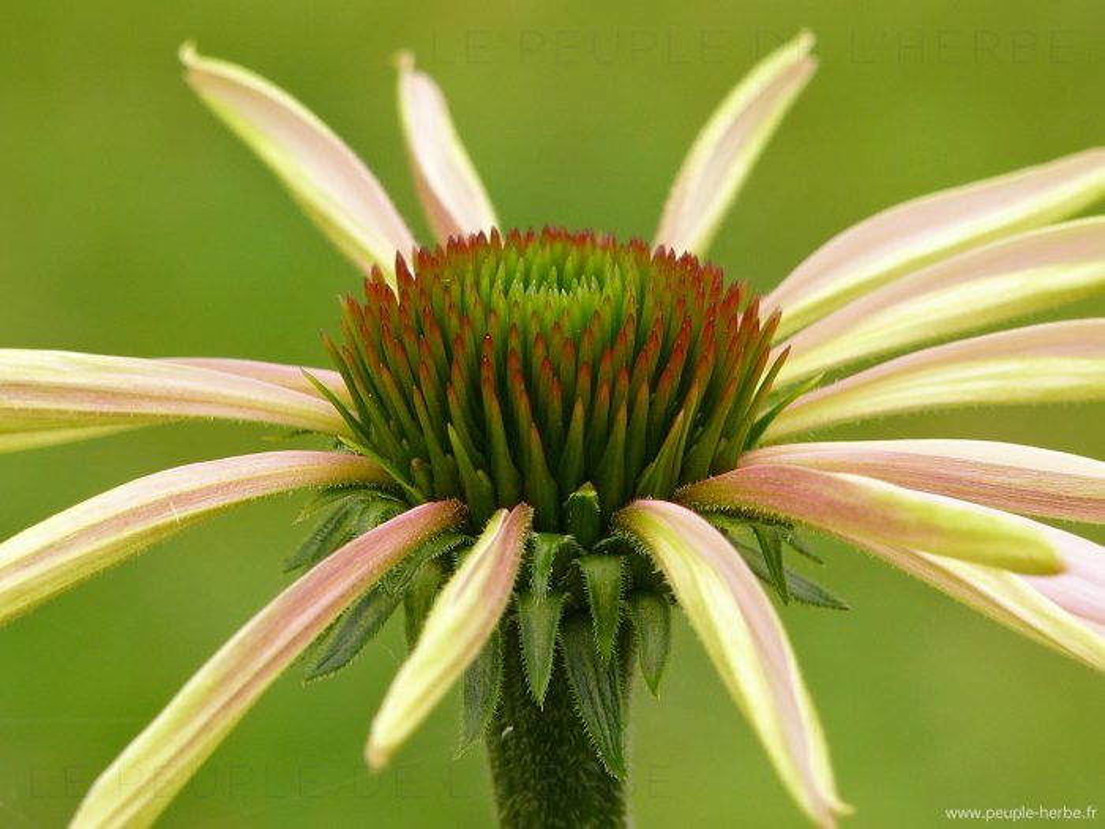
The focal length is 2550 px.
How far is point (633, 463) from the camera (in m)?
0.18
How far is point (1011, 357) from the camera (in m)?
0.19
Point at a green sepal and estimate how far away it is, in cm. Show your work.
Position in the image: (595, 693)
Edge pixels: (572, 618), (621, 777)
Size in the image = √((621 - 572)² + (777 - 618)²) = 166 px
Actual size ≈ 1.1 cm
Distance from the camera = focal length × actual size / size in the image = 2550 × 1.1 / 166 = 16.9 cm
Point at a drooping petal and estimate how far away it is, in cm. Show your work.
Position in the image: (880, 515)
Edge pixels: (681, 490), (1060, 547)
Size in the image = √((1060 - 681)² + (547 - 490)²) = 383 px
Actual size ≈ 2.4 cm
Distance from the camera = focal length × actual size / size in the image = 2550 × 2.4 / 383 = 16.0 cm
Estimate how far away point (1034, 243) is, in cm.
19.3
